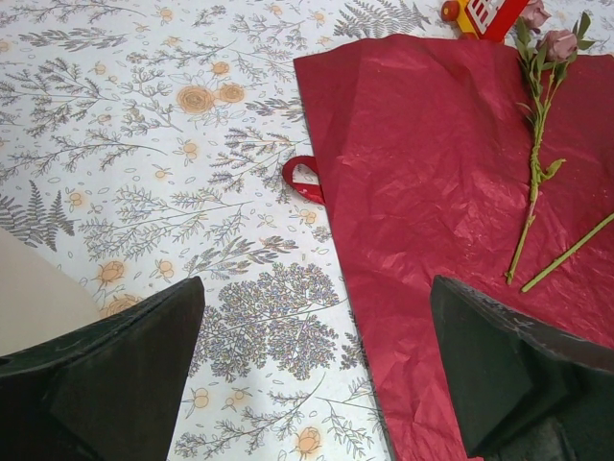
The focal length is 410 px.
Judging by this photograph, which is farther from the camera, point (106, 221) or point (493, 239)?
point (493, 239)

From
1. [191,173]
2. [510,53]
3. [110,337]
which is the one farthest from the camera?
[510,53]

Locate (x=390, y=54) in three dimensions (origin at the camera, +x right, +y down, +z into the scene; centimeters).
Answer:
(10.1, -21.2, 49.4)

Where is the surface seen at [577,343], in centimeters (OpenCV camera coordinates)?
(5.6, 2.3, 8.3)

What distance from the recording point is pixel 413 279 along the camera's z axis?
404 mm

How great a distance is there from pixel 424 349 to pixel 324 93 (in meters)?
0.301

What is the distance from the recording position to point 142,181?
407 mm

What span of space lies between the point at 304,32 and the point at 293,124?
0.506 feet

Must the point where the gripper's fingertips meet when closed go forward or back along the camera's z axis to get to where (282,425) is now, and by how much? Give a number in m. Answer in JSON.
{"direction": "forward", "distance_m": 0.184}

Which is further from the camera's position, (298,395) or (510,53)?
(510,53)

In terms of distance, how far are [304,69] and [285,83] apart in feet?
0.104

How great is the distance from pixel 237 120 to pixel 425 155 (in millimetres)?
213

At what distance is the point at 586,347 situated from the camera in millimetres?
81

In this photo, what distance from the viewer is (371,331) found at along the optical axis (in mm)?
374

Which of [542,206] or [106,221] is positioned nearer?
[106,221]

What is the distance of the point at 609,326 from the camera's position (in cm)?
41.8

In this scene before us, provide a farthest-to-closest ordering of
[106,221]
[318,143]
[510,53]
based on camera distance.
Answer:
[510,53] → [318,143] → [106,221]

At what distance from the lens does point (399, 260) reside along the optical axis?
0.411 meters

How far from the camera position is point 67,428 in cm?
7.2

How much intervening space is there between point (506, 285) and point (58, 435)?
0.431 metres

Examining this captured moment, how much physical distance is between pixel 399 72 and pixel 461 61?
0.100 meters

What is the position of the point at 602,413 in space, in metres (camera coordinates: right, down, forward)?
(0.043, 0.026, 0.057)

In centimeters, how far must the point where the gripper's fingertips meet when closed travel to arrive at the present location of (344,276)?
25.0

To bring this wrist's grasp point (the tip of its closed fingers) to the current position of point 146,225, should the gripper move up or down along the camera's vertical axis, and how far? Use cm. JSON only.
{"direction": "up", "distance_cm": 2.5}

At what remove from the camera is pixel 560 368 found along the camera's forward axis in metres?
0.067

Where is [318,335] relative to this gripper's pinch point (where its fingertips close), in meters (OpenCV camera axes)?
(0.007, 0.074, 0.220)

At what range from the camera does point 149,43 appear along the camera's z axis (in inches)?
19.03
